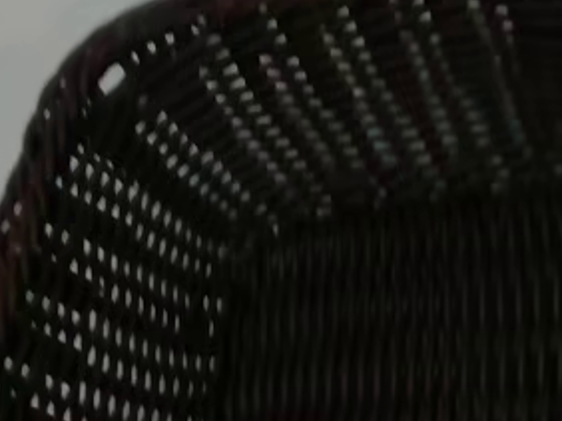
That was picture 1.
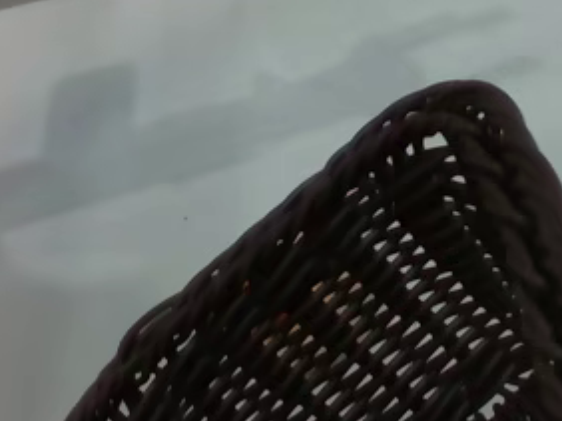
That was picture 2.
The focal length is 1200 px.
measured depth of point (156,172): 0.656m
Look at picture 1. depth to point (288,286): 0.481m
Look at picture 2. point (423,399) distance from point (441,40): 0.317m
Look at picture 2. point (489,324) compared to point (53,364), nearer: point (489,324)
